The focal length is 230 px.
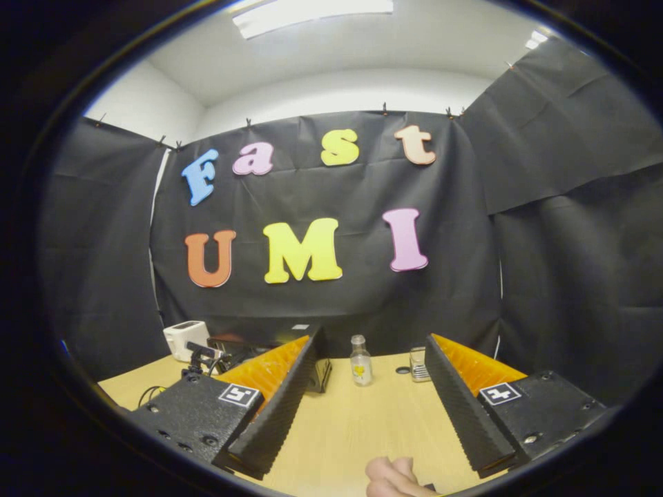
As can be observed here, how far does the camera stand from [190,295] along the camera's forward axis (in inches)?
37.09

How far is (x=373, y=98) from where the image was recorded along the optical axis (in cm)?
109.9

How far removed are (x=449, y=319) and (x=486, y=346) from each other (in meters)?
0.299

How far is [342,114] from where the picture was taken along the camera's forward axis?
1057 mm

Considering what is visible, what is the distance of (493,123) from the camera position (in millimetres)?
676

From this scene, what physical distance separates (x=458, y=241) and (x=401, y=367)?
66.5 cm

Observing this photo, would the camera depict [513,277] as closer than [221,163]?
Yes

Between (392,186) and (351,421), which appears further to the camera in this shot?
(392,186)

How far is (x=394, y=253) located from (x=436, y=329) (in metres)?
0.444

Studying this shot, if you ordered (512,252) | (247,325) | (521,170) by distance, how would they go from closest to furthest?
(521,170), (512,252), (247,325)

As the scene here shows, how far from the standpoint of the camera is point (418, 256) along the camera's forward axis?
0.900m

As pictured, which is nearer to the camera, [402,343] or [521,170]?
[521,170]

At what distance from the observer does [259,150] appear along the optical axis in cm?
105.2

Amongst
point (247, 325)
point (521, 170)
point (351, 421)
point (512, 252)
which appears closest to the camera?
point (351, 421)

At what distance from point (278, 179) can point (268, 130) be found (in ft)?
1.276

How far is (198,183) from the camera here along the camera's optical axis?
1.034 metres

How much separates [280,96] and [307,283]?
4.541 ft

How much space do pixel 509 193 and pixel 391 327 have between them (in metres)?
0.861

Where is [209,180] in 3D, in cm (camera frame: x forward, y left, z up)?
(103.8, 68.8, 42.0)

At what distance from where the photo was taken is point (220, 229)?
39.64 inches

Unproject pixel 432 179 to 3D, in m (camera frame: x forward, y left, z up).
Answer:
(0.930, -0.470, 0.383)

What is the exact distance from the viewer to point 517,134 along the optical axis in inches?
21.60

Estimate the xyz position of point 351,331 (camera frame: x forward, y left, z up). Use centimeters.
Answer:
(88.0, -7.8, -40.1)
